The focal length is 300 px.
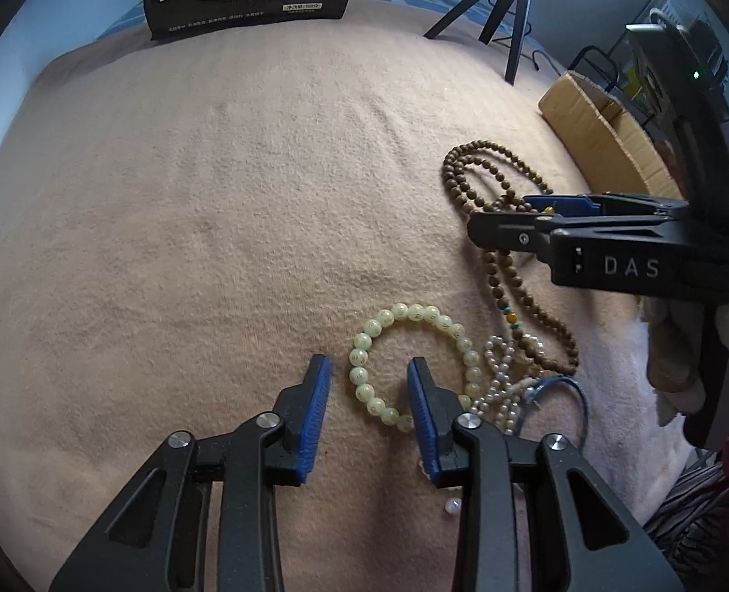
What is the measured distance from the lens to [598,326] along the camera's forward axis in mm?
164

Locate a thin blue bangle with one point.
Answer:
(576, 387)

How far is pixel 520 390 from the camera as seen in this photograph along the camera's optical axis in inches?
5.32

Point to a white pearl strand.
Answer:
(501, 376)

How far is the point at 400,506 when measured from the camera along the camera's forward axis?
0.109 meters

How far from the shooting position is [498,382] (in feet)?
0.436

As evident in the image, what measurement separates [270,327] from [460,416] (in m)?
0.084

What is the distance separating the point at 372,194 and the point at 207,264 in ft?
0.303

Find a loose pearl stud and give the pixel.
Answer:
(452, 505)

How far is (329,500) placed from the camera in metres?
0.105

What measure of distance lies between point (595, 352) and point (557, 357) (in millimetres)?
44

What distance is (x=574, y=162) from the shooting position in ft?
0.731

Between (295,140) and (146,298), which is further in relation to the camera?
(295,140)

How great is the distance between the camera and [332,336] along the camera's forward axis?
12.7 centimetres

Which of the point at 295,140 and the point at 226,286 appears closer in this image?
the point at 226,286

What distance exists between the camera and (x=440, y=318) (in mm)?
136

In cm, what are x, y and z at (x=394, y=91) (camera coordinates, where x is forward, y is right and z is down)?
(19.3, 2.4, -16.0)

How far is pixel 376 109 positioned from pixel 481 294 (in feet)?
0.475

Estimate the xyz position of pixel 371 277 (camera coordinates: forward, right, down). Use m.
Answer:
(0.139, 0.003, -0.009)

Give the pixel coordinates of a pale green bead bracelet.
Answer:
[364, 370]

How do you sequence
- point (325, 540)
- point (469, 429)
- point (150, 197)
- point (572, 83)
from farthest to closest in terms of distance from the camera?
point (572, 83) > point (150, 197) > point (325, 540) > point (469, 429)
